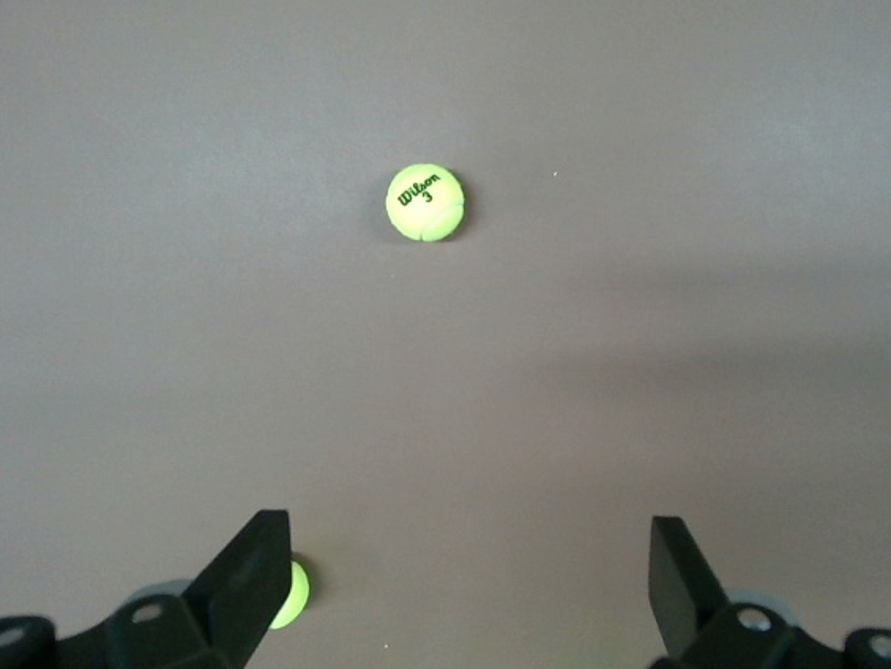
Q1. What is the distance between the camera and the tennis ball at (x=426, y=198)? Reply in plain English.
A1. About 52.2 centimetres from the camera.

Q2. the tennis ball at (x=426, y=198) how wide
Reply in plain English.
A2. Somewhere near 6.6 centimetres.

